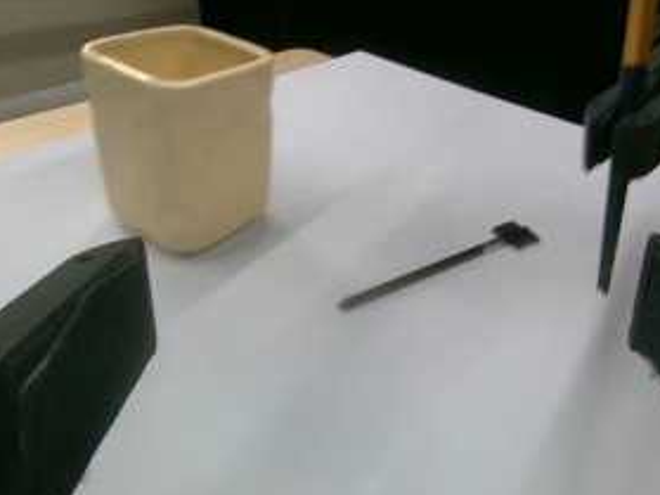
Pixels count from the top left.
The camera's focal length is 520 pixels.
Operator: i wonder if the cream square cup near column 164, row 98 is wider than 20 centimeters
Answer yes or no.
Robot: No.
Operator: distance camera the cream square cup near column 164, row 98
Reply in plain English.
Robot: The cream square cup near column 164, row 98 is at a depth of 24.6 centimeters.
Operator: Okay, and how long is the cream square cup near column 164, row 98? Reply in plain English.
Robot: At its longest, the cream square cup near column 164, row 98 measures roughly 13.9 centimeters.
